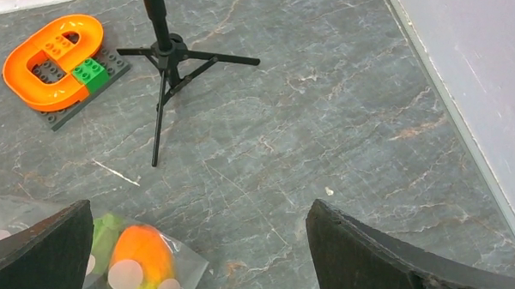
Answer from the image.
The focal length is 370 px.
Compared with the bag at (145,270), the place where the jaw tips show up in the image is higher.
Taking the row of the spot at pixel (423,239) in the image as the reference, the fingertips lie above it.
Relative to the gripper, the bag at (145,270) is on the left.
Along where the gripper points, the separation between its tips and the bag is 4 cm.
